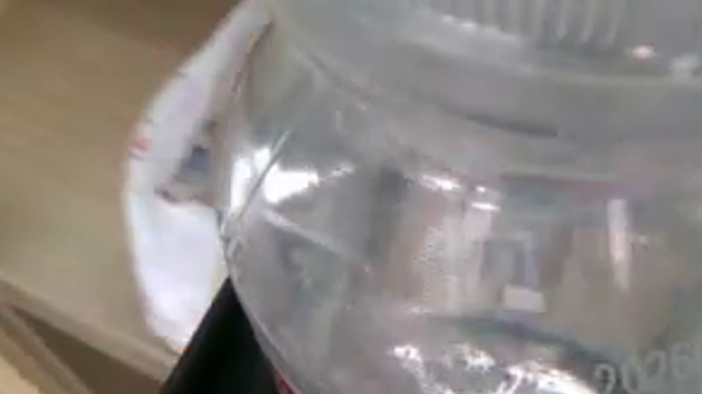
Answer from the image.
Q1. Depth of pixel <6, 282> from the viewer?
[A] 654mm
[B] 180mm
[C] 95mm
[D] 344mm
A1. [A]

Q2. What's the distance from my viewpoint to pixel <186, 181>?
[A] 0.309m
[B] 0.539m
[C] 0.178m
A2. [B]

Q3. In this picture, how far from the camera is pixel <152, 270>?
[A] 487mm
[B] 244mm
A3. [A]

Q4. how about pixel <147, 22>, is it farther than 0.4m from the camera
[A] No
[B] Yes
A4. [B]

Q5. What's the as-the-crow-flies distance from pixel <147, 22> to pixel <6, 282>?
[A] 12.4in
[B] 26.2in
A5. [A]

